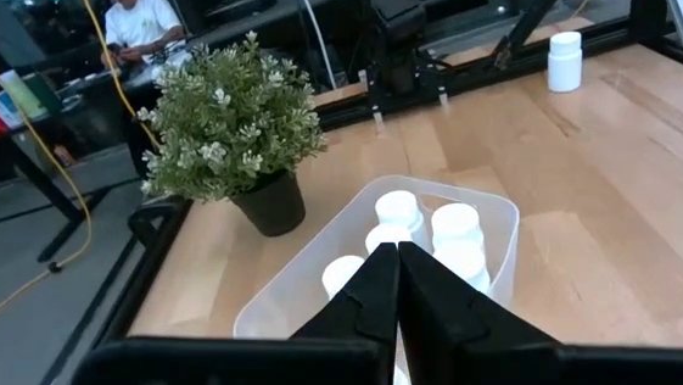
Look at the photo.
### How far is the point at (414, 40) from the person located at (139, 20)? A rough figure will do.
247 cm

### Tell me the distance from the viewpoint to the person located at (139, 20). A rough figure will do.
246 cm

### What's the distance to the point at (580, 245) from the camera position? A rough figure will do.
33 cm

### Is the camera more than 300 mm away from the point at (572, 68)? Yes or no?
yes

